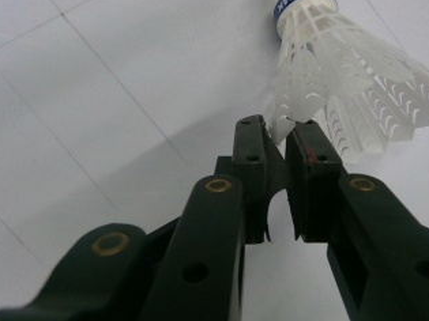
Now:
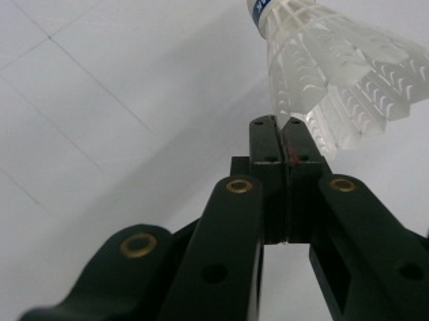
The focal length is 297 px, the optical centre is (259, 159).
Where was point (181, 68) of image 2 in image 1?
[227, 76]
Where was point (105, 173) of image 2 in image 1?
[114, 207]
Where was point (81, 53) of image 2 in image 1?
[99, 41]
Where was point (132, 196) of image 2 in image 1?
hidden
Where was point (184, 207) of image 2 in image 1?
hidden
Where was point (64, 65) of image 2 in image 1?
[75, 55]
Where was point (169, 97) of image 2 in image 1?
[207, 113]
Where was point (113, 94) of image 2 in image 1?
[136, 101]
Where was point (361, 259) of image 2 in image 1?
on the gripper
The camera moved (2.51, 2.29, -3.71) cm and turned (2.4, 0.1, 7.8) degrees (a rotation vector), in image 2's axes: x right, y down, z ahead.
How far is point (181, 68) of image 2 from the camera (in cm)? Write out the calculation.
Same point in image 1: (227, 76)
Lens distortion: small
Without the rotation = (227, 76) rotated by (-2.4, -0.1, -7.8) degrees = (217, 94)
Disparity in x = 217 - 181 = 36 px
Pixels from centre = 217 - 259 = -42 px
Depth = (focal length · move right - pixels from centre · move ahead) / disparity = (297 · 2.51 - (-42) · (-3.71)) / 36 = (745.47 - 155.82) / 36 = 589.65 / 36 = 16.4 cm
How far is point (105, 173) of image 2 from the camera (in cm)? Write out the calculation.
Same point in image 1: (114, 207)
Lens distortion: small
Without the rotation = (114, 207) rotated by (-2.4, -0.1, -7.8) degrees = (121, 239)
Disparity in y = 239 - 173 = 66 px
Pixels from centre = 239 - 159 = 80 px
Depth = (focal length · move down - pixels from centre · move ahead) / disparity = (297 · 2.29 - 80 · (-3.71)) / 66 = (680.13 - (-296.8)) / 66 = 976.93 / 66 = 14.8 cm
